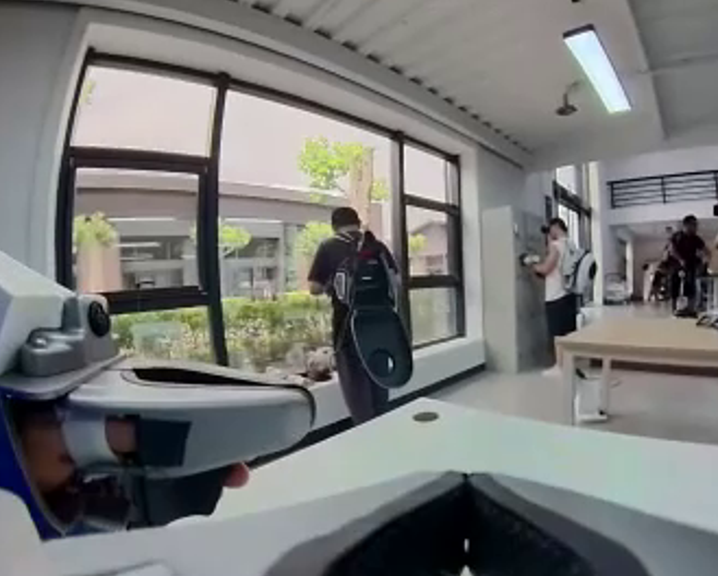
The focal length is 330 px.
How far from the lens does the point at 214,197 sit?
7.452 feet

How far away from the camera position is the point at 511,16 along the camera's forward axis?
1791mm

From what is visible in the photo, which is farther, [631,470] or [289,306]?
[289,306]

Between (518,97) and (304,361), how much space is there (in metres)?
3.264

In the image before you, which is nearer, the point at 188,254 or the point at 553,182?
the point at 188,254

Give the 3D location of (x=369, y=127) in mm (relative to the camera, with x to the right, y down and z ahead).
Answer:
(43, -1543, 3088)

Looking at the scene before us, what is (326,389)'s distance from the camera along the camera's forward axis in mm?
2492

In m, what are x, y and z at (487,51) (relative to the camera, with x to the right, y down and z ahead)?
(0.909, -1.978, 2.245)

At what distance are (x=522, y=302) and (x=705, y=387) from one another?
2169 mm

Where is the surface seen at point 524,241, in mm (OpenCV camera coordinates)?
(1867, -574, 3423)

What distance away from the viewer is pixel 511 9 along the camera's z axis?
1729mm

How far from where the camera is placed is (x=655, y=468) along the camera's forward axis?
311mm

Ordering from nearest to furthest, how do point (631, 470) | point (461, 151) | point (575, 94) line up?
point (631, 470) < point (575, 94) < point (461, 151)

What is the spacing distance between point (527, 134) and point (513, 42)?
1.885 meters

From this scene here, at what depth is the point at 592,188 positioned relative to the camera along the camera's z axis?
4.837m

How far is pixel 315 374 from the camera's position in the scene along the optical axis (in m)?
2.576

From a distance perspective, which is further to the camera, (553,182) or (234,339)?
(553,182)

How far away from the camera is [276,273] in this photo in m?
2.638

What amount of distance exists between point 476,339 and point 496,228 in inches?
52.48

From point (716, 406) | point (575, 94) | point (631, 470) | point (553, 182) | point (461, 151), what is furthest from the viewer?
point (553, 182)

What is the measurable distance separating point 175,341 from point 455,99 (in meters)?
3.245

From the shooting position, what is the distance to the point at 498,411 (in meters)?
2.466

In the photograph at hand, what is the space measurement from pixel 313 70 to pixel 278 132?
1.768 feet
